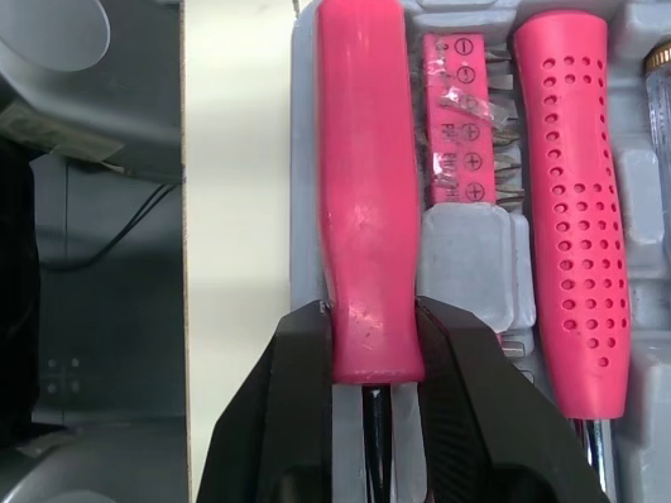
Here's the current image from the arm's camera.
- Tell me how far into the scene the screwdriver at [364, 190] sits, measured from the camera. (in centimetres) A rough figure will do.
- about 10 centimetres
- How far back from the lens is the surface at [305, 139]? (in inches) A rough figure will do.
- about 5 inches
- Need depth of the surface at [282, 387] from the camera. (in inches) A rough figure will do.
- about 3 inches
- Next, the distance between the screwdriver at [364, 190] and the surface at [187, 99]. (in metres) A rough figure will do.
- about 0.08 metres
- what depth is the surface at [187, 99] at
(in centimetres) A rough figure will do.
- about 15 centimetres
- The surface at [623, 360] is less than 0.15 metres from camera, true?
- yes
